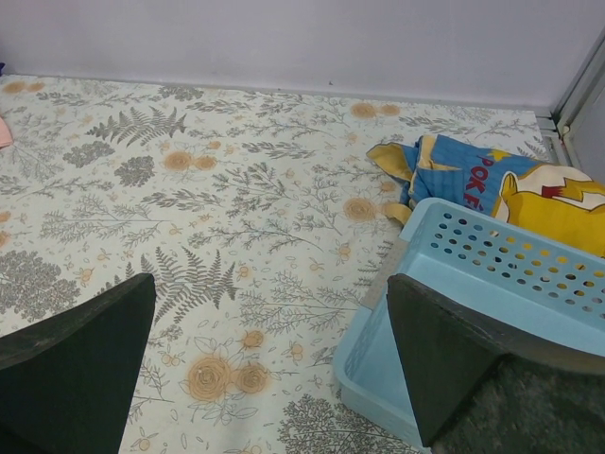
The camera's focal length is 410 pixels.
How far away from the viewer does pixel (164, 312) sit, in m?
0.423 m.
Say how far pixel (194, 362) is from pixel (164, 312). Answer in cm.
6.6 cm.
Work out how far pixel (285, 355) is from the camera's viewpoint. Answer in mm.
398 mm.
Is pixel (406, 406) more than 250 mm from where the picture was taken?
Yes.
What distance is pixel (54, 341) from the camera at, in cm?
8.0 cm.
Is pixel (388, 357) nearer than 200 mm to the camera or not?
No.
